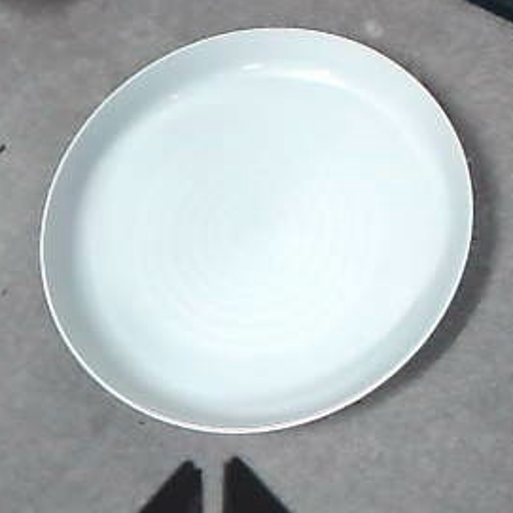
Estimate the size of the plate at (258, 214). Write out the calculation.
Real size ≈ 18.5 cm
Edge pixels: (40, 246), (472, 215)
Apparent size = sqrt((472 - 40)^2 + (246 - 215)^2) = 433 px
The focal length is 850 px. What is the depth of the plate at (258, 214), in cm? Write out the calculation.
Distance = focal length * real size / apparent size = 850 * 18.5 / 433 = 36.3 cm
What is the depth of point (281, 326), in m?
0.355
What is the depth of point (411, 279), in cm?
34.6
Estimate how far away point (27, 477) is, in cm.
36.3
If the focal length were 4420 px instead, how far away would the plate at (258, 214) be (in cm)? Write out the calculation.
Distance = focal length * real size / apparent size = 4420 * 18.5 / 433 = 188.8 cm
